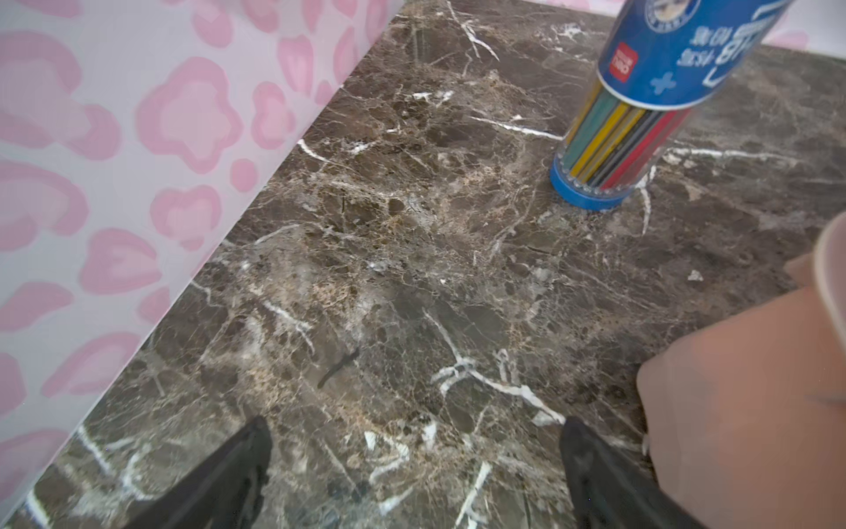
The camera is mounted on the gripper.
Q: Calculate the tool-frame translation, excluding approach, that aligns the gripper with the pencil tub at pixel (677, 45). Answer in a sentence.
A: In the gripper's own frame, pointing the fingers straight at the pencil tub at pixel (677, 45) calls for a shift of 12.6 cm to the right and 11.2 cm up.
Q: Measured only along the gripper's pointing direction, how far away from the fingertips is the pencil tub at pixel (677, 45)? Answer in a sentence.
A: In the pointing direction, the distance still to close between the jaws and the pencil tub at pixel (677, 45) is 10.8 cm.
